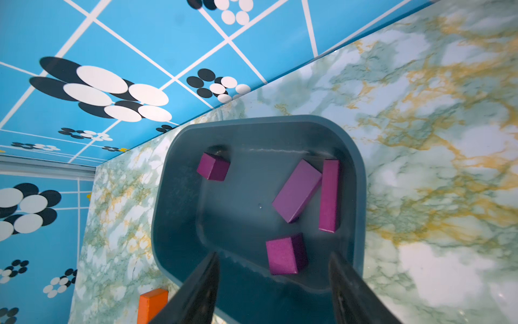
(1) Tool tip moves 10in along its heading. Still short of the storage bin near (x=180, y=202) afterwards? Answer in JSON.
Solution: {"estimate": false}
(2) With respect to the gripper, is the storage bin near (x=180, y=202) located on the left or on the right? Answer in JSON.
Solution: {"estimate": "left"}
